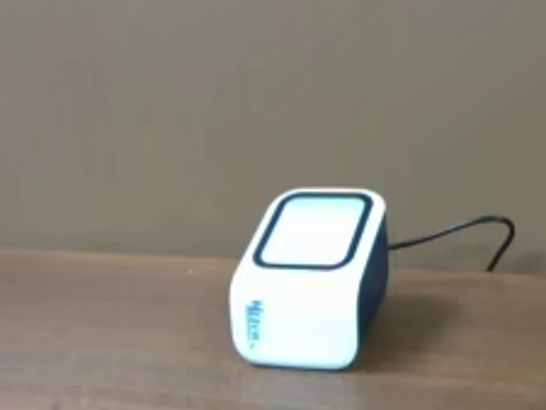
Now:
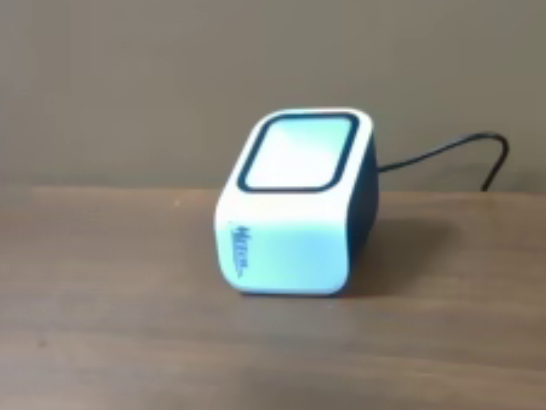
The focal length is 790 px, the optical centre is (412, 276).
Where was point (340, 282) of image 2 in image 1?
[349, 358]
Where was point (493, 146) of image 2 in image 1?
[500, 229]
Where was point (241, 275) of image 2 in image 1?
[253, 347]
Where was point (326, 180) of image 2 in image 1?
[339, 258]
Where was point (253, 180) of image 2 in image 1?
[268, 256]
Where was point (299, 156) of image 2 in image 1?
[314, 233]
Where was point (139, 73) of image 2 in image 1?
[161, 147]
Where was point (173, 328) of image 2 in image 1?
[184, 397]
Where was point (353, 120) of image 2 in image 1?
[366, 200]
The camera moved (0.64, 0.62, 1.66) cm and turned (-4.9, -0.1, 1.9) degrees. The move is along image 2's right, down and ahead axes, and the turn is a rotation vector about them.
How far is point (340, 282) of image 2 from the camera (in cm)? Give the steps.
Match in image 1: (349, 358)
Lens distortion: small
Corrected for the turn = (349, 358) rotated by (4.9, 0.1, -1.9) degrees = (352, 292)
Parallax in x = 352 - 340 = 12 px
Pixels from centre = 352 - 412 = -60 px
Depth = (focal length * move right - pixels from centre * move ahead) / parallax = (790 * 0.64 - (-60) * 1.66) / 12 = (505.6 - (-99.6)) / 12 = 605.2 / 12 = 50.4 cm
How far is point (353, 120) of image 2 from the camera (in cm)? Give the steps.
Match in image 1: (366, 200)
Lens distortion: small
Corrected for the turn = (366, 200) rotated by (4.9, 0.1, -1.9) degrees = (363, 133)
Parallax in y = 133 - 120 = 13 px
Pixels from centre = 133 - 276 = -143 px
Depth = (focal length * move down - pixels from centre * move ahead) / parallax = (790 * 0.62 - (-143) * 1.66) / 13 = (489.8 - (-237.38)) / 13 = 727.18 / 13 = 55.9 cm
